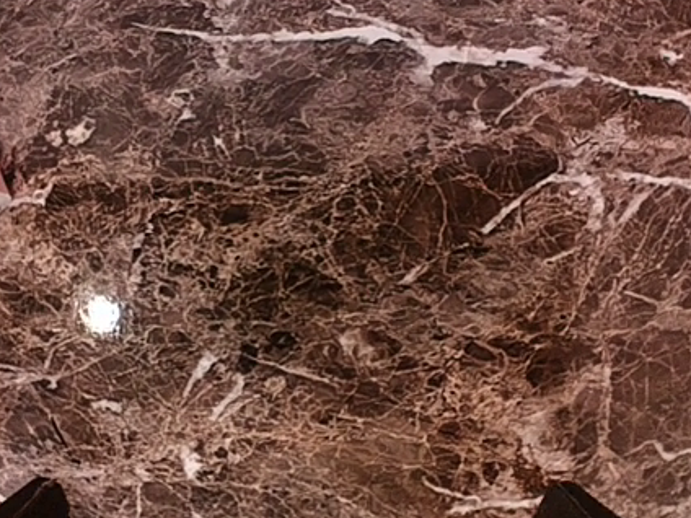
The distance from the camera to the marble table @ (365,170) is 23.3 centimetres.
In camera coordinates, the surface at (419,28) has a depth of 23.7 centimetres.
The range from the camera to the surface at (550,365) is 22.0 centimetres.
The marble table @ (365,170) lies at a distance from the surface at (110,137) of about 12.2 centimetres.
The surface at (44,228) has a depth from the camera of 24.3 centimetres.
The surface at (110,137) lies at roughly 24.4 centimetres from the camera.
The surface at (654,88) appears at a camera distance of 22.6 centimetres.
